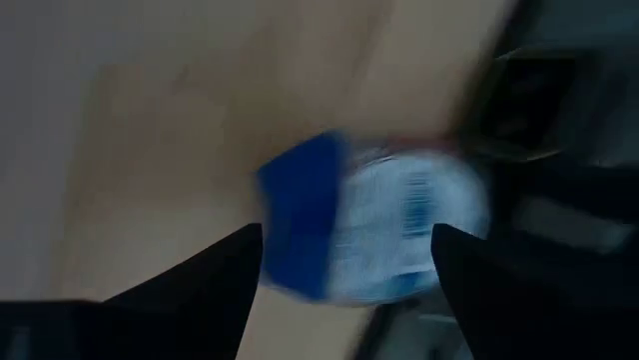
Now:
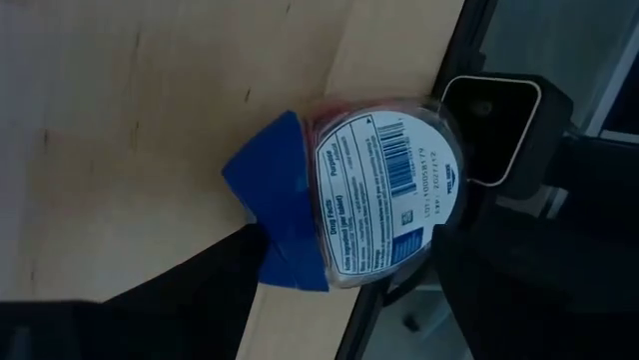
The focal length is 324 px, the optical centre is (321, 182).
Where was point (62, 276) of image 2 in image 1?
[121, 213]
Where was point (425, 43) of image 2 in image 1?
[483, 36]
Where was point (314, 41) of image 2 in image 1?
[373, 21]
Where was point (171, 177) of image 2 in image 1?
[228, 134]
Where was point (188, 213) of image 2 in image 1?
[238, 172]
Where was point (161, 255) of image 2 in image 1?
[208, 209]
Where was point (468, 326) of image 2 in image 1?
on the gripper
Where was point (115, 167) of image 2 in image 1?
[181, 117]
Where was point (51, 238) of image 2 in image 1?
[118, 175]
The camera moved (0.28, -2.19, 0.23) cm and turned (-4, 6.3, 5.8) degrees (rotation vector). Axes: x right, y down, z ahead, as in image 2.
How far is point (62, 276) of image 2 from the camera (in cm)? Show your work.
Same point in image 1: (121, 213)
Lens distortion: small
With the camera's turn undone = (121, 213) rotated by (4, -6.3, -5.8) degrees = (73, 215)
Shift in y = 215 - 276 = -61 px
Pixels from centre = 215 - 182 = 33 px
Depth = (focal length · move down - pixels from centre · move ahead) / shift = (324 · (-2.19) - 33 · 0.23) / (-61) = (-709.56 - 7.59) / (-61) = -717.15 / (-61) = 11.8 cm
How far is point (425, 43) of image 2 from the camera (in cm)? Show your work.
Same point in image 1: (483, 36)
Lens distortion: small
With the camera's turn undone = (483, 36) rotated by (4, -6.3, -5.8) degrees = (429, 1)
Shift in y = 1 - 43 = -42 px
Pixels from centre = 1 - 182 = -181 px
Depth = (focal length · move down - pixels from centre · move ahead) / shift = (324 · (-2.19) - (-181) · 0.23) / (-42) = (-709.56 - (-41.63)) / (-42) = -667.93 / (-42) = 15.9 cm
